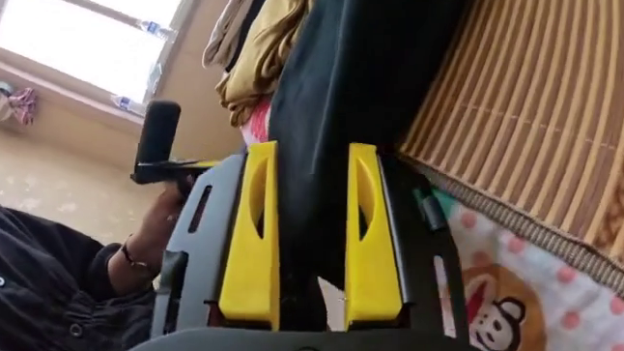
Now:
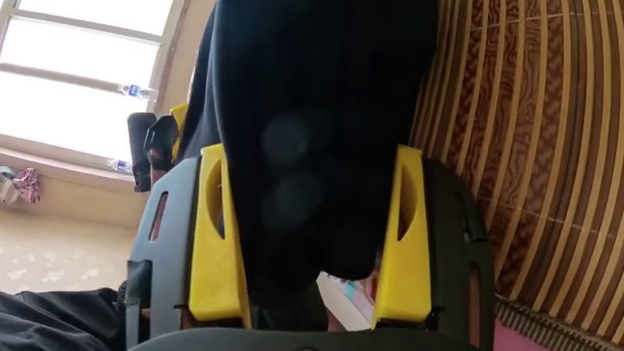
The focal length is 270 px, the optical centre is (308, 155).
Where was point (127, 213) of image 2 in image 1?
[122, 152]
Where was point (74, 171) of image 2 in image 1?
[74, 100]
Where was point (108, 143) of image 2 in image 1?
[113, 78]
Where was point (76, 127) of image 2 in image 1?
[86, 55]
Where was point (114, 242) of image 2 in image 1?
[102, 180]
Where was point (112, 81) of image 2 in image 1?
[132, 15]
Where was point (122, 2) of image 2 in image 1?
out of view
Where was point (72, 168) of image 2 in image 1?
[73, 97]
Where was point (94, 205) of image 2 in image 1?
[87, 139]
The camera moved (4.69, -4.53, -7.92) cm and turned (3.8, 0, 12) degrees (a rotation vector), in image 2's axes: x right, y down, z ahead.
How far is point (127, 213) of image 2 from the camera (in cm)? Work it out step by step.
Same point in image 1: (122, 152)
Lens distortion: too large to triangulate
Estimated depth: about 150.3 cm
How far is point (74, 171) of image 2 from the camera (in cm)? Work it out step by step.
Same point in image 1: (74, 100)
Lens distortion: too large to triangulate
Estimated depth: about 130.0 cm
